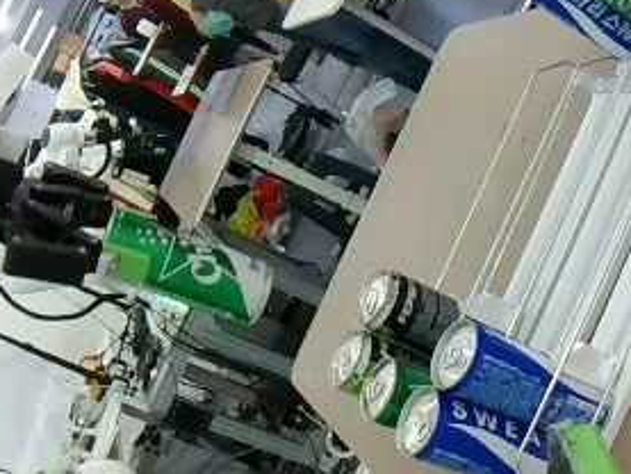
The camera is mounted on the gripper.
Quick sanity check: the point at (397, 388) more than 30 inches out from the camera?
Nope.
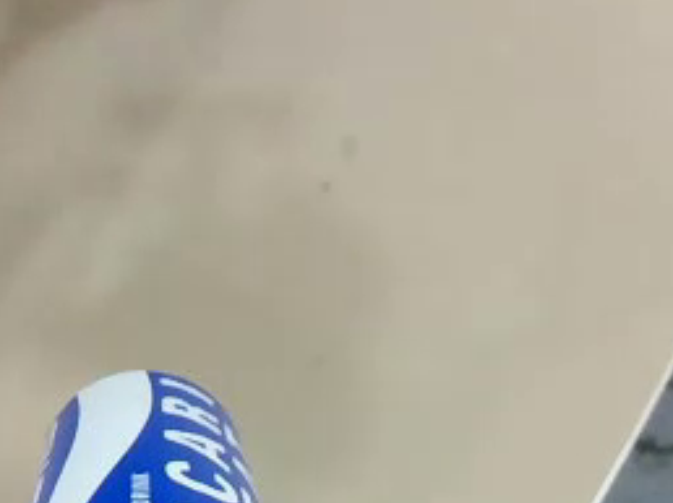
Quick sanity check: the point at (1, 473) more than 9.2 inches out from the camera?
Yep.
